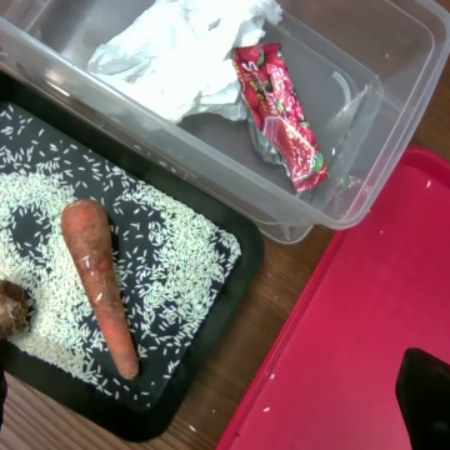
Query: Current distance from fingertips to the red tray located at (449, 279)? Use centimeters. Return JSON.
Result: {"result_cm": 36}
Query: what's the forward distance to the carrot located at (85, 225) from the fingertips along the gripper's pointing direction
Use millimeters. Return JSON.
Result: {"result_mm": 203}
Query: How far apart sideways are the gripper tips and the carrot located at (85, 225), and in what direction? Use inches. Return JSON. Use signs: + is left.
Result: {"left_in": 3}
